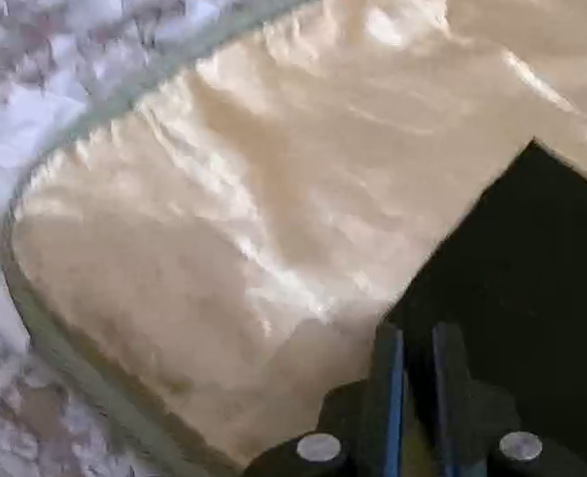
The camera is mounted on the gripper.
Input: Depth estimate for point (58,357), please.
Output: about 151mm
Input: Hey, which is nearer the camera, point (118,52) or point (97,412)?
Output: point (97,412)
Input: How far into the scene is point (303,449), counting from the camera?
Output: about 83mm
